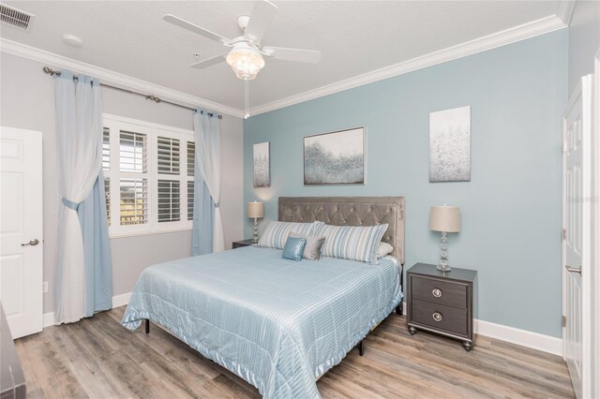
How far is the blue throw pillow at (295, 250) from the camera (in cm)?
318.8
